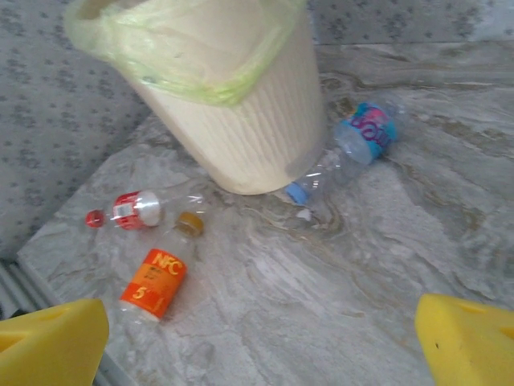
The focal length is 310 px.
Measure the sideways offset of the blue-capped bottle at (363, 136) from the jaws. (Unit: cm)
right 13.7 cm
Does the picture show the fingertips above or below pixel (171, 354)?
above
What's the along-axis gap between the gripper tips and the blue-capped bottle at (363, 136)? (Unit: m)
~0.330 m
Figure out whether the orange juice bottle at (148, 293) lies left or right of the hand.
left
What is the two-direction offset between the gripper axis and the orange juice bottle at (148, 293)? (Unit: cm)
left 13.4 cm / down 20.2 cm
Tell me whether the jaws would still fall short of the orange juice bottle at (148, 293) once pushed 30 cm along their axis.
no
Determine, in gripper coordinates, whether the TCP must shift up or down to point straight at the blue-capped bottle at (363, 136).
down
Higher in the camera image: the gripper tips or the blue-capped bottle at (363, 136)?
the blue-capped bottle at (363, 136)
